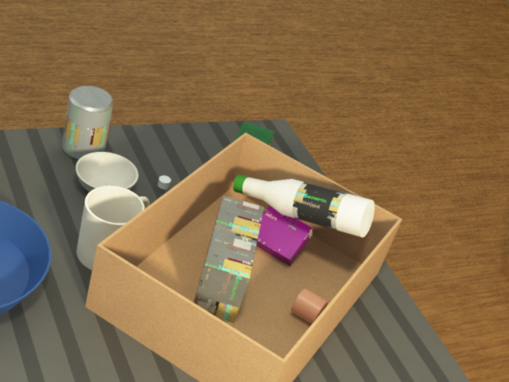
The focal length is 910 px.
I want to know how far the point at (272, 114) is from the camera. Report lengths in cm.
Approx. 362 cm
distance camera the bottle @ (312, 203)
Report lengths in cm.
Approx. 142 cm
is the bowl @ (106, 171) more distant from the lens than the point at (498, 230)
No
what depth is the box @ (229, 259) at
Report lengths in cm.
Approx. 130 cm
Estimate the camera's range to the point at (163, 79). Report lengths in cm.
Approx. 362 cm
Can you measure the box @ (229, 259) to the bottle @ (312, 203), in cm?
Approx. 19 cm
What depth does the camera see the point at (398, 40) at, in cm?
Approx. 443 cm
